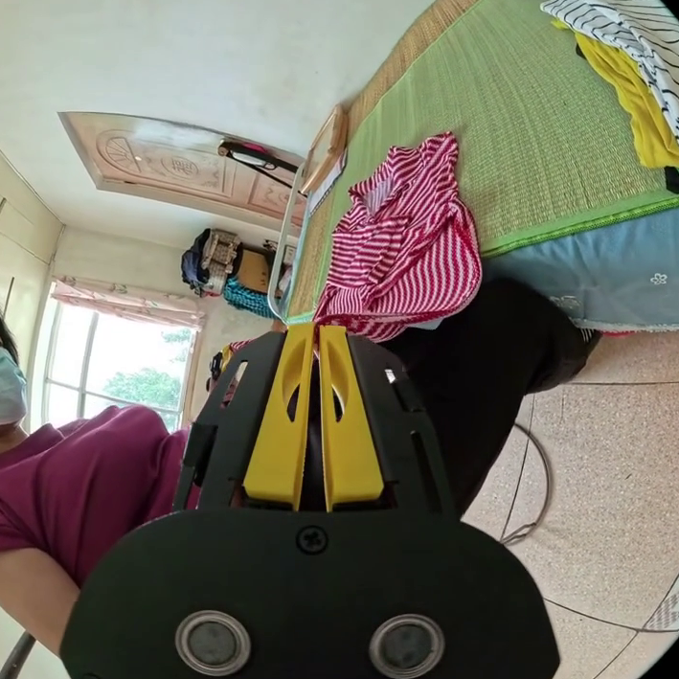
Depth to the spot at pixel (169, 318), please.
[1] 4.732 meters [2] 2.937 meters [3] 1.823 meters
[2]
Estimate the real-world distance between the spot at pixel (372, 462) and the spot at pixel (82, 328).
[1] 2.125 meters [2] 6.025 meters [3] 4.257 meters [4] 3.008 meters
[3]
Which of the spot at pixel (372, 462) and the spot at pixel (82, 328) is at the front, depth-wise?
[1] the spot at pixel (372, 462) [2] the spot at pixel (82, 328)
[1]
